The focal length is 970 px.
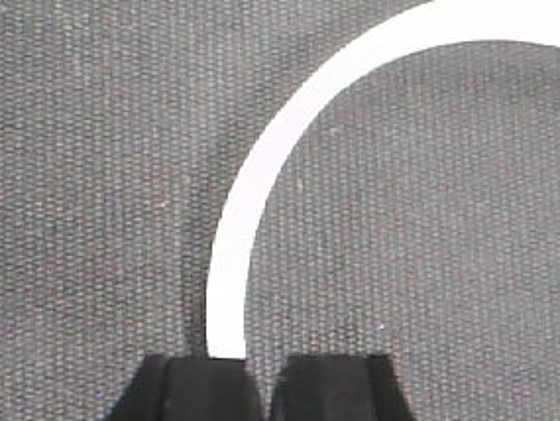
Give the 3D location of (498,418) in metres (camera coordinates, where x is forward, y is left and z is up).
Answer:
(0.256, -0.056, -0.053)

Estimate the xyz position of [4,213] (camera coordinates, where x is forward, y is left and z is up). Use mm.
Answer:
(241, 69, -1)

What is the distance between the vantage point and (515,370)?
25.7 cm

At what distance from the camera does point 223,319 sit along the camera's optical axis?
0.24m

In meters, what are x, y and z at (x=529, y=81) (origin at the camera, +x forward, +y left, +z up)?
(0.261, -0.067, 0.035)

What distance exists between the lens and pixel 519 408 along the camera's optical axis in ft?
0.84

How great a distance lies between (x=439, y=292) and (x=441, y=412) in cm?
3.0

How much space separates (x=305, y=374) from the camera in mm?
102

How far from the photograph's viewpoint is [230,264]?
24.2cm

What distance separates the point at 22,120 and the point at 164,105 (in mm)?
36

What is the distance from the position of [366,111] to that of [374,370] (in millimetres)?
155

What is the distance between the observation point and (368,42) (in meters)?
0.24

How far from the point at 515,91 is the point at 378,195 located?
0.155 feet

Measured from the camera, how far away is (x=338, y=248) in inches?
9.84

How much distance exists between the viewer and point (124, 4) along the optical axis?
0.24m

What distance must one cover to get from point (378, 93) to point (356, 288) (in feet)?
0.17

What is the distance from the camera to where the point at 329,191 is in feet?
0.82
